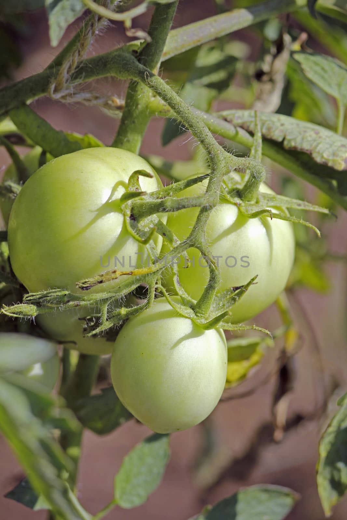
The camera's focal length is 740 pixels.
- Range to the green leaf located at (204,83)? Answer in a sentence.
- Seen from the camera, the green leaf located at (204,83) lies at a depth of 13.3 in.
